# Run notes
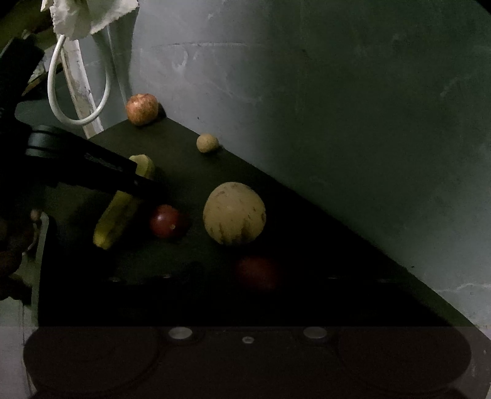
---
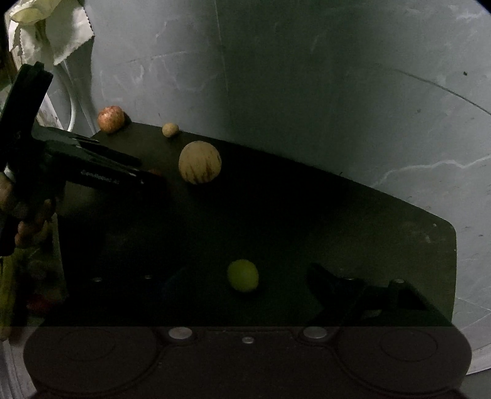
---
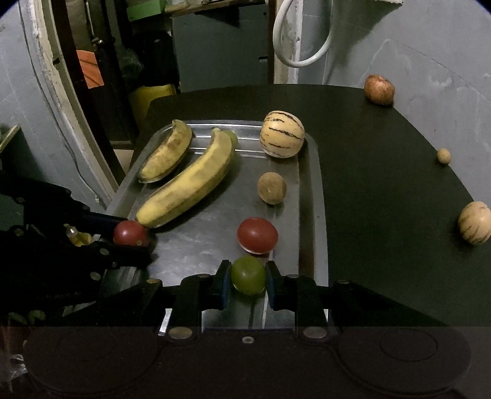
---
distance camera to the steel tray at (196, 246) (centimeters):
19.7
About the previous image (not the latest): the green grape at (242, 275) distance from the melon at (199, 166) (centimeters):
13.5
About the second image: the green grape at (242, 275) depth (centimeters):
17.4
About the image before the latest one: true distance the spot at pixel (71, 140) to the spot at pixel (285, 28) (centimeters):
24.4
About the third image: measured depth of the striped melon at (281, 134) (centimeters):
22.2
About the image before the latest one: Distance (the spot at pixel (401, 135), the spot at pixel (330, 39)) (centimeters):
12.1
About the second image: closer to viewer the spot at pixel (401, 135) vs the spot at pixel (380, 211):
spot at pixel (401, 135)
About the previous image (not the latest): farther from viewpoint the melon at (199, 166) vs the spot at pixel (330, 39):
melon at (199, 166)
